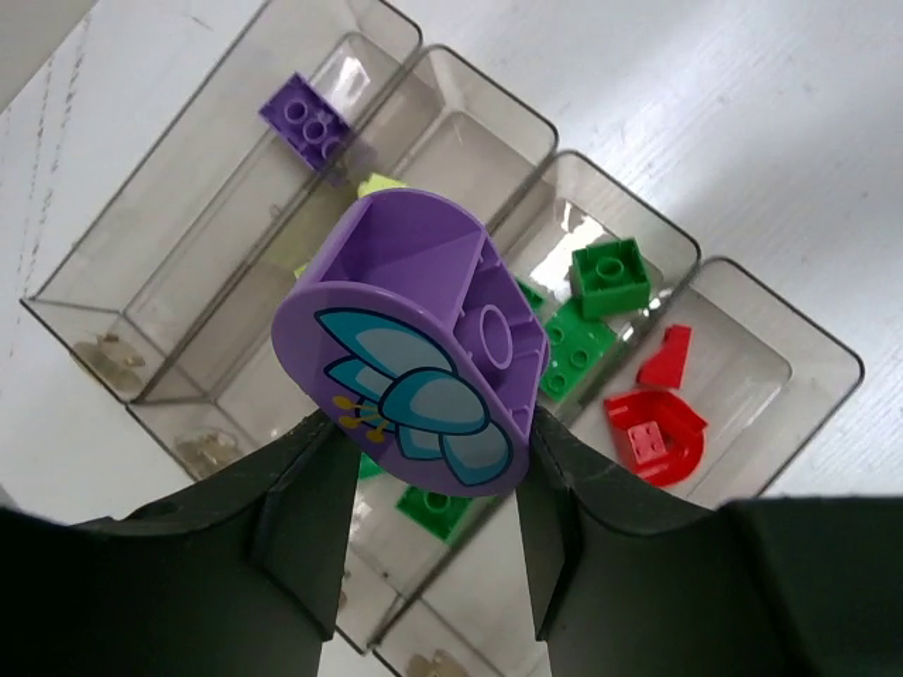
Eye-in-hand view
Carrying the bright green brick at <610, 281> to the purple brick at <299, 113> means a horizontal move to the left in the frame.
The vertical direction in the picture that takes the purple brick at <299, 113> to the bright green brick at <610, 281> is down.
